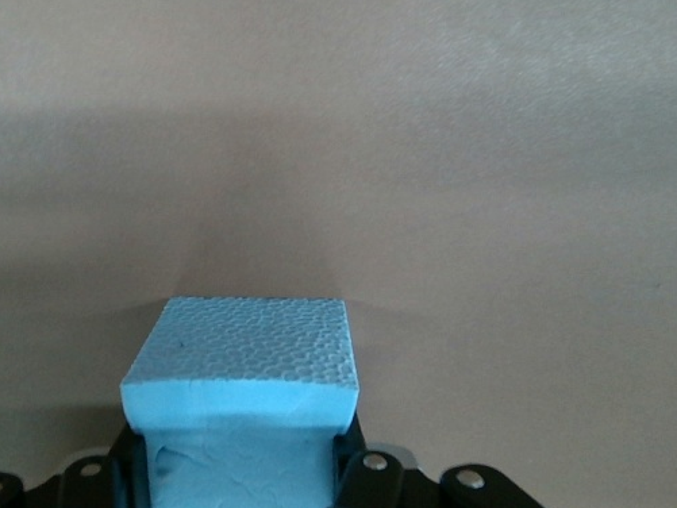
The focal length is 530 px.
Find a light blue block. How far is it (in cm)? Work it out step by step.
Location: (239, 389)
Edge pixels: (130, 422), (350, 422)
Apparent span = 350 - 130 = 220 px
Actual span: about 5.4 cm
Distance = focal length * actual span / apparent span = 530 * 5.4 / 220 = 13.0 cm
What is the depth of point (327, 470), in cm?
12.9
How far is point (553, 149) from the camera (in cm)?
16.6
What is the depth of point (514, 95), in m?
0.163
